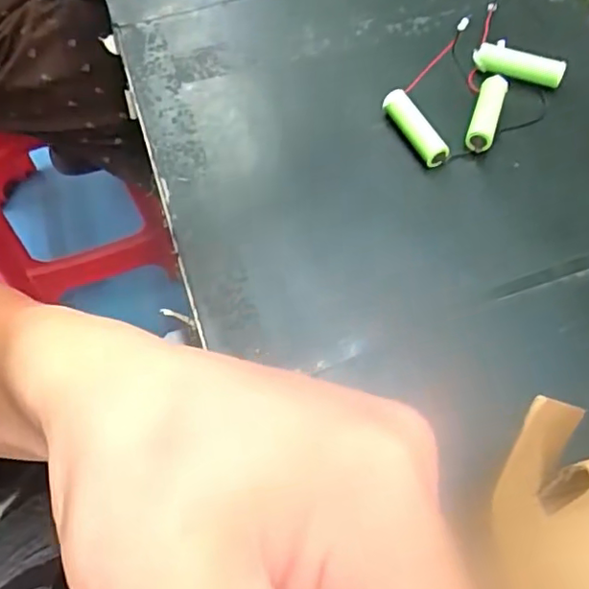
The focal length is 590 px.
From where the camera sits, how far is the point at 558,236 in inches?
12.13

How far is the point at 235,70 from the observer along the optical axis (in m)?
0.371

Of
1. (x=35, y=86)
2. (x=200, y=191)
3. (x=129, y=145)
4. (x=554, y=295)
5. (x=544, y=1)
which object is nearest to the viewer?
(x=554, y=295)

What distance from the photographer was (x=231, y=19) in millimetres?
395

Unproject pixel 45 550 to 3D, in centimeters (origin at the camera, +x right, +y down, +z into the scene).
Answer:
(-11.0, 11.3, 25.9)

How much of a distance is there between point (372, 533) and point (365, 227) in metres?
0.229

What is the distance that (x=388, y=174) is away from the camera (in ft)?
1.088

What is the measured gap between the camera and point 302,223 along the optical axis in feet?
1.048

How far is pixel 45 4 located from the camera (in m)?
0.671

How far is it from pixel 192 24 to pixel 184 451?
35.4cm

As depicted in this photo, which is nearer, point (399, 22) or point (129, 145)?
point (399, 22)

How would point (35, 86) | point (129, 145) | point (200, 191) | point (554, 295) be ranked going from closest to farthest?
point (554, 295) → point (200, 191) → point (35, 86) → point (129, 145)

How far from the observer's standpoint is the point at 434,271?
0.996 feet

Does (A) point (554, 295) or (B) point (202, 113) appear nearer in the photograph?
(A) point (554, 295)

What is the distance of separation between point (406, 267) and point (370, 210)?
3.8 cm

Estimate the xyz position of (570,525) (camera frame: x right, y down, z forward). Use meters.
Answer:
(0.106, 0.089, 0.227)

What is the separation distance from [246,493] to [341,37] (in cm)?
35.0

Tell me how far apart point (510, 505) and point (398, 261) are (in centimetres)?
13.5

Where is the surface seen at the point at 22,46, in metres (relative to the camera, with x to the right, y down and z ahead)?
(-0.306, -0.279, 0.656)

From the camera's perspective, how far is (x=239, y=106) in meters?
0.357

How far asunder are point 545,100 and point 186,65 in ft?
0.732

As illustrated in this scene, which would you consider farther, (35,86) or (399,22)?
(35,86)

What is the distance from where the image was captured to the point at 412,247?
12.24 inches
